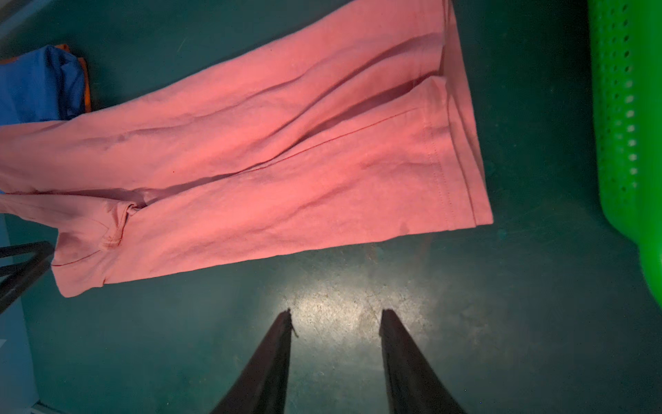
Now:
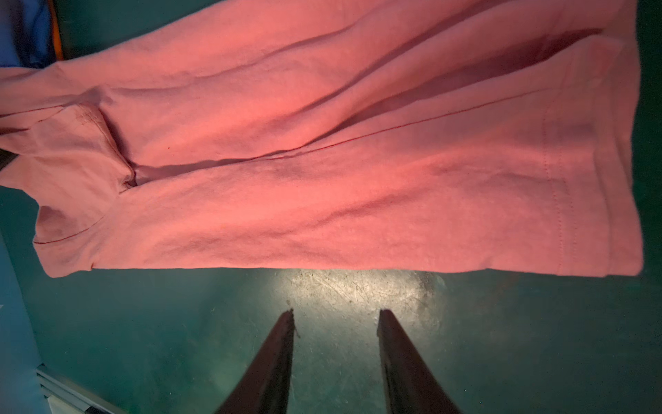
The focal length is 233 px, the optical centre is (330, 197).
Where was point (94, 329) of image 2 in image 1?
[97, 349]
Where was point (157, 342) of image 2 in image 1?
[157, 350]
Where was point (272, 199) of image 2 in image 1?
[253, 200]
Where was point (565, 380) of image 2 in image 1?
[475, 314]
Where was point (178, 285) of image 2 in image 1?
[178, 290]
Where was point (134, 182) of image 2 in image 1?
[144, 204]
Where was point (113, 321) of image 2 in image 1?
[116, 336]
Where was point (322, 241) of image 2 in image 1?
[291, 229]
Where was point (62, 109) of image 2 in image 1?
[84, 149]
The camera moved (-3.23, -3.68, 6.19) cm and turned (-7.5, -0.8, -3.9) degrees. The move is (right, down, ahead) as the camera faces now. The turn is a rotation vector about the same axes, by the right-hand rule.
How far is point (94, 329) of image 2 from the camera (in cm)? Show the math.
In image 1: (97, 349)
Lens distortion: small, but non-square pixels can throw off triangulation
Depth by eye ≈ 39.1 cm
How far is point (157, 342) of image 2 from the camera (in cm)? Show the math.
In image 1: (157, 350)
Lens distortion: small, but non-square pixels can throw off triangulation
Depth by eye ≈ 33.0 cm
